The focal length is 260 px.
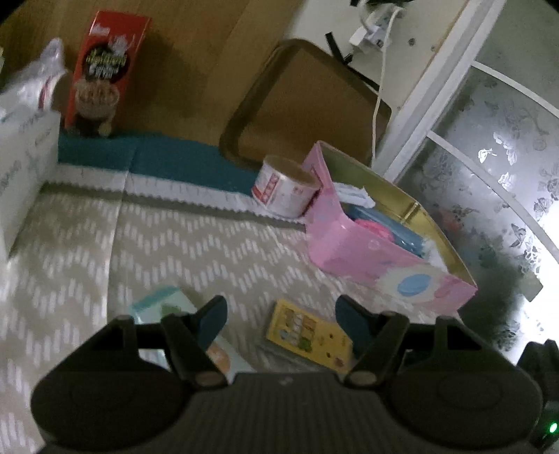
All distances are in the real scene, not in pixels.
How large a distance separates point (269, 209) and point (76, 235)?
0.23 meters

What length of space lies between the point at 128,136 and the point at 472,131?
2.443ft

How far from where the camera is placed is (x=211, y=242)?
0.24 meters

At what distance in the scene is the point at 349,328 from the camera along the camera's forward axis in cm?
12.1

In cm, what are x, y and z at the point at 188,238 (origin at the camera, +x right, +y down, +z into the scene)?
(-9.0, -0.1, 22.8)

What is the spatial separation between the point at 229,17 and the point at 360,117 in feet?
1.19

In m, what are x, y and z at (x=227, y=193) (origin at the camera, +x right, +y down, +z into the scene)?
(-0.074, -0.058, 0.323)

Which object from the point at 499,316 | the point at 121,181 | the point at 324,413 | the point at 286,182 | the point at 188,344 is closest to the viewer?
the point at 324,413

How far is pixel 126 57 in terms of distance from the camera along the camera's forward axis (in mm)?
231

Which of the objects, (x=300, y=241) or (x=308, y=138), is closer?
(x=300, y=241)

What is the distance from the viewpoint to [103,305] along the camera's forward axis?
140mm

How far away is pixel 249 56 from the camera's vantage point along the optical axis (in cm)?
38.6

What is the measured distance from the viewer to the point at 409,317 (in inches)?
12.16

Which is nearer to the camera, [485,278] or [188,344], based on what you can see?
[188,344]

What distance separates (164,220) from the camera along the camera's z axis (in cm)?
23.0

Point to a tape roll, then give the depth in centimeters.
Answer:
[285,190], 32.0 centimeters

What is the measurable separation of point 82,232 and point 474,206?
709 millimetres

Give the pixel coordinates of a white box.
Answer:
[24,168]

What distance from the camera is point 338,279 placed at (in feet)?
0.96
